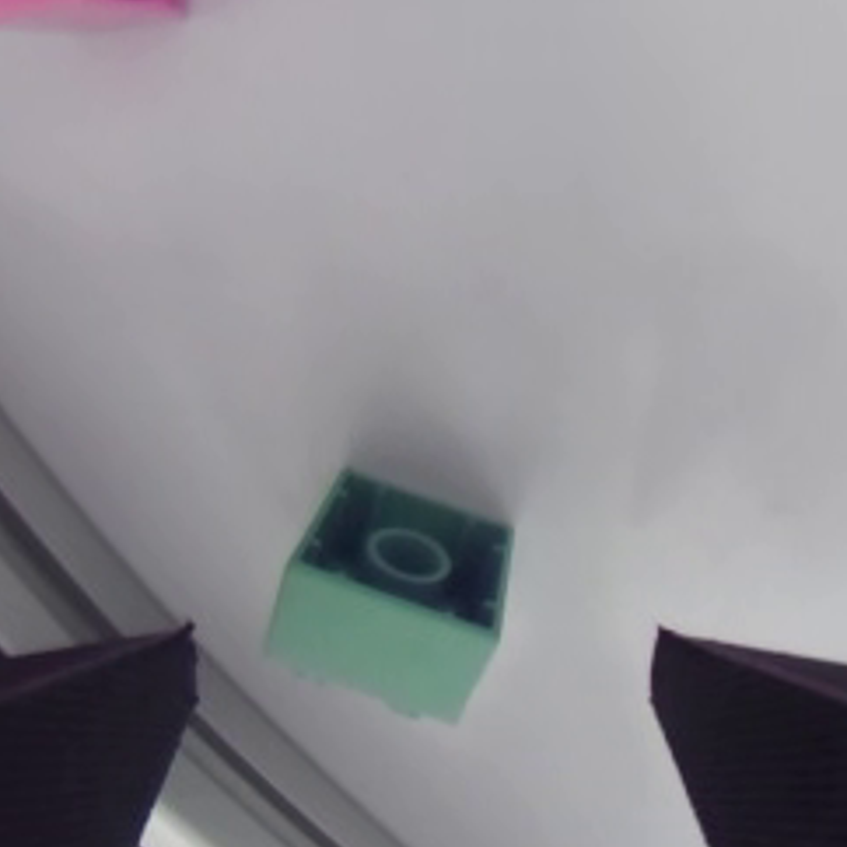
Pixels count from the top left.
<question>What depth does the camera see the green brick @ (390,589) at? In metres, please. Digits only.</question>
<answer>0.12</answer>
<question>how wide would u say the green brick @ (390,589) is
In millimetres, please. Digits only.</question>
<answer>30</answer>
